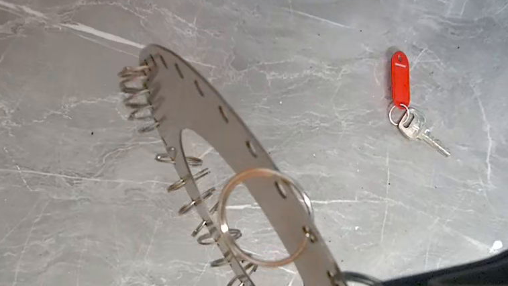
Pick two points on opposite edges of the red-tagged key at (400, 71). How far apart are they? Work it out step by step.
True size ~ 4.7 cm
Endpoints: (400, 51), (400, 106)
Apparent size = 106 - 51 = 55 px
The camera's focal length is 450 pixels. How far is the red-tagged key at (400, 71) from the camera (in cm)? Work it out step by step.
Distance from the camera = focal length * true size / apparent size = 450 * 4.7 / 55 = 38.5 cm
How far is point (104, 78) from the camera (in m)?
0.388
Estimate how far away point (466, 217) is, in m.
0.404
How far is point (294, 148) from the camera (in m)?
0.396
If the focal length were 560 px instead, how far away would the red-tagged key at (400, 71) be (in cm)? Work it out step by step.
Distance from the camera = focal length * true size / apparent size = 560 * 4.7 / 55 = 47.9 cm
